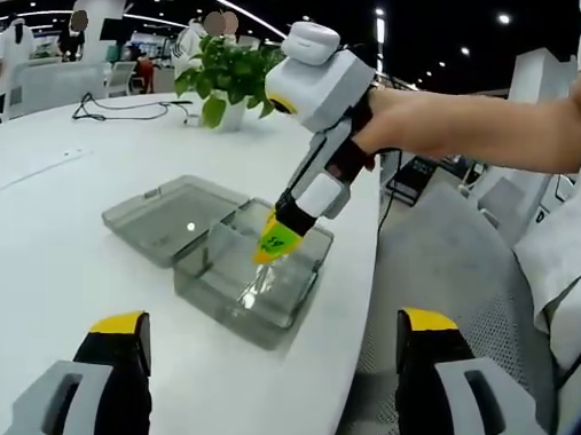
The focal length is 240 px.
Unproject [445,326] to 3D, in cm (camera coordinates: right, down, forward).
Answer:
(7.0, 4.9, 8.3)

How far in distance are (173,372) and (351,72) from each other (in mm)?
263

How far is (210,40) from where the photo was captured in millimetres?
560

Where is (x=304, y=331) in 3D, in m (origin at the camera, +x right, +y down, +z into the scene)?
(0.015, 0.114, 0.222)

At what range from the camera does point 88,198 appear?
0.259 meters

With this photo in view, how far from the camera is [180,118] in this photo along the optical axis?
2.300 ft

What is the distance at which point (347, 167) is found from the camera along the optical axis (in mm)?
163

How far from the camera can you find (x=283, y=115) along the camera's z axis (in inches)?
50.92

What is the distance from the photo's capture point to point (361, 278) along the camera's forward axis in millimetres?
316

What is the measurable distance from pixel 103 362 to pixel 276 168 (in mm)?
526

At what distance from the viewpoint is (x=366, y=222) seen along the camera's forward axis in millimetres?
463

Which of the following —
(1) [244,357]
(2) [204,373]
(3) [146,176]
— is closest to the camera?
(2) [204,373]

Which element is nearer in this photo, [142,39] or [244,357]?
[244,357]

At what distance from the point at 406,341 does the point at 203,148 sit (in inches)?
22.09

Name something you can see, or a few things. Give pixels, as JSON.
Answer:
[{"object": "box", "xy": [244, 306]}]

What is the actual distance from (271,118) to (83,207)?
38.72 inches

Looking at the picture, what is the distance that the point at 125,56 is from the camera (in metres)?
2.318

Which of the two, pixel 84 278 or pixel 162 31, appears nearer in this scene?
pixel 84 278
